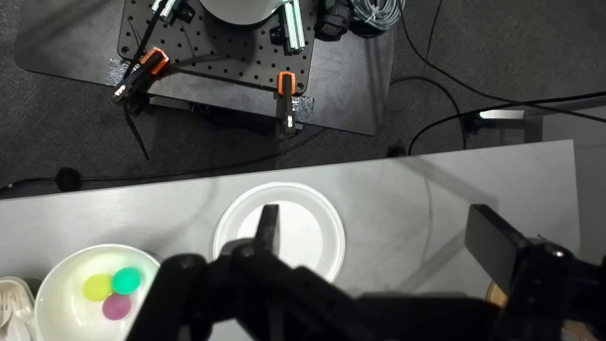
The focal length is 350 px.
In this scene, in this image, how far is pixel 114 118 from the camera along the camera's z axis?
1277mm

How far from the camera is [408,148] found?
1.514 metres

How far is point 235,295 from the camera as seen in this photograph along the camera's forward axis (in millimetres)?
115

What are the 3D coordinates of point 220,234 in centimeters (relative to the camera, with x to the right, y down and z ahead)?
(-13.8, 10.3, 56.8)

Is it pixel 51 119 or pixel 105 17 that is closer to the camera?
pixel 105 17

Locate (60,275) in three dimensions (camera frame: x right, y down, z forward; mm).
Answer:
(-340, 146, 485)

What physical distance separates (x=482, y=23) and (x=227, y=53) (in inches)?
57.32

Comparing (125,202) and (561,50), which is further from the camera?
(561,50)

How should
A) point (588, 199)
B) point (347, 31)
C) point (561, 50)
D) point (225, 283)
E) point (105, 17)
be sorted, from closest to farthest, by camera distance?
1. point (225, 283)
2. point (105, 17)
3. point (347, 31)
4. point (588, 199)
5. point (561, 50)

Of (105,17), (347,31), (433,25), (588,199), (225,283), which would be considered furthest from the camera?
(433,25)

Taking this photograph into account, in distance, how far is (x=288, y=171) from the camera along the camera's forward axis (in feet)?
2.021

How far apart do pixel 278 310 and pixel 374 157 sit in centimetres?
143.4

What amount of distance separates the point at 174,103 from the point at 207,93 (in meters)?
0.721

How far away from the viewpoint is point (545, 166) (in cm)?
74.0

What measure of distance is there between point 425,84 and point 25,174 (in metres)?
1.600

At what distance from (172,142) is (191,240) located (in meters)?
0.836

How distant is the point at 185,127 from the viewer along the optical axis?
1327 millimetres

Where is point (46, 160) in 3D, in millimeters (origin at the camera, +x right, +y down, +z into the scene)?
(-917, -37, 1236)

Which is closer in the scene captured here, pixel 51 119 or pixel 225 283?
pixel 225 283

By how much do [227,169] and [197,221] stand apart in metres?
0.797

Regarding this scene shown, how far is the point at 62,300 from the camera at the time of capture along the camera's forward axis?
49.9cm

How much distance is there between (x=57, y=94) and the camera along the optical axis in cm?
123.4

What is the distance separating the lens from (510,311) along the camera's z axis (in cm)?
7.9
